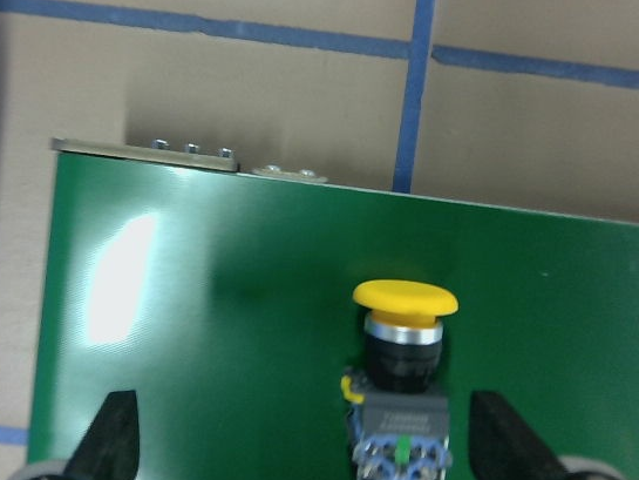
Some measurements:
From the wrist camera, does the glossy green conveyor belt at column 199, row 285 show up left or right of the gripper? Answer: left
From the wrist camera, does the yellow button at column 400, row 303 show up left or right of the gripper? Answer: right
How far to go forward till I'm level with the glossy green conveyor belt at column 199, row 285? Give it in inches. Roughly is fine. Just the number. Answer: 3
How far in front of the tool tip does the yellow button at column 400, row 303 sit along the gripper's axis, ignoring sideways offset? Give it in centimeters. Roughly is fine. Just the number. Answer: 7
